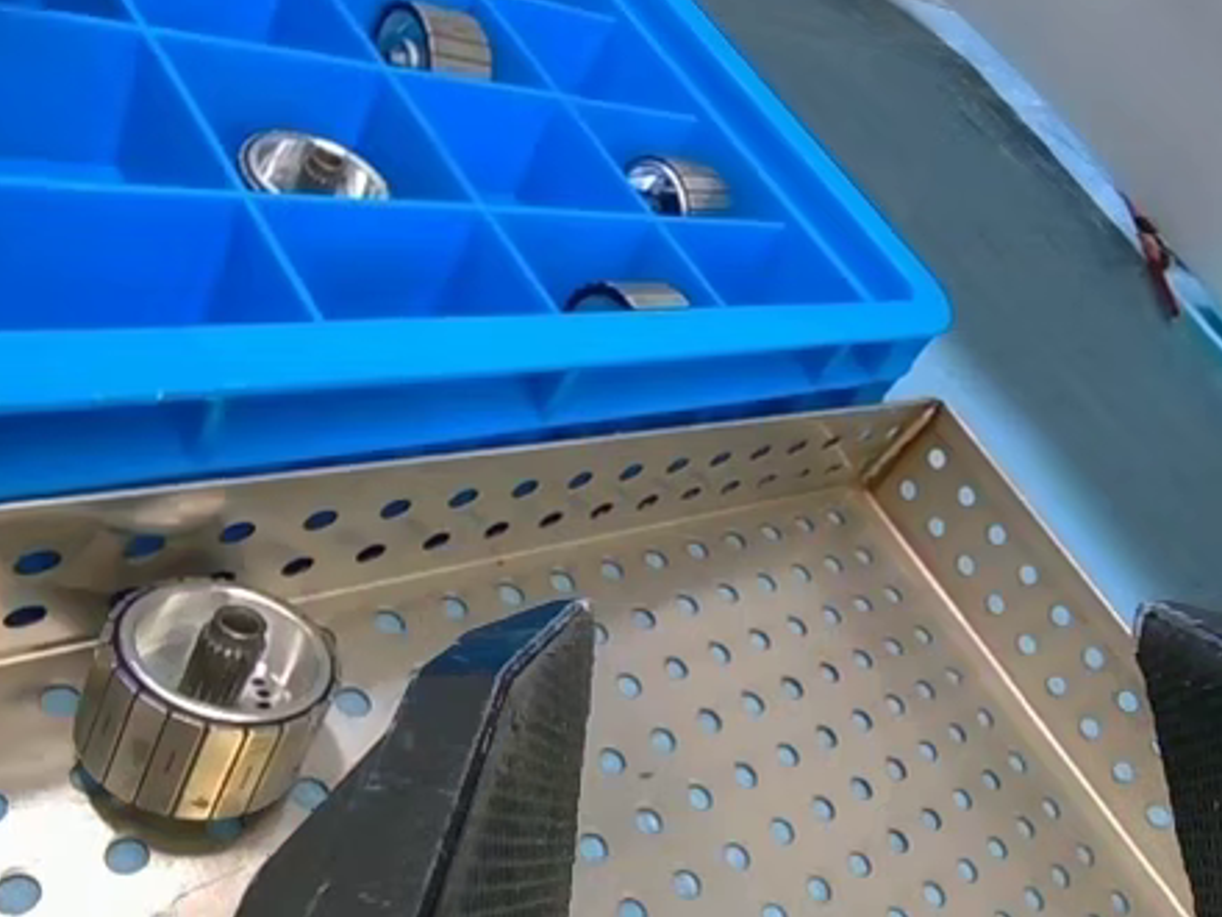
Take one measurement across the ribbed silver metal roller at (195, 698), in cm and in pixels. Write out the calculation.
Actual span ≈ 3.3 cm
Endpoints: (95, 655), (307, 746)
Span in the image = √((307 - 95)² + (746 - 655)²) = 231 px
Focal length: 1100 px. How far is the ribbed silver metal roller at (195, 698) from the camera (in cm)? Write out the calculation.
Distance = focal length · actual span / span in the image = 1100 · 3.3 / 231 = 15.7 cm
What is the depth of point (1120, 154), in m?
0.651
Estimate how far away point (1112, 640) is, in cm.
30.9
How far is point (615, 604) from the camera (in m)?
0.257
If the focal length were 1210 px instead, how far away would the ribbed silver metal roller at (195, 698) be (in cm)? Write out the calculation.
Distance = focal length · actual span / span in the image = 1210 · 3.3 / 231 = 17.3 cm
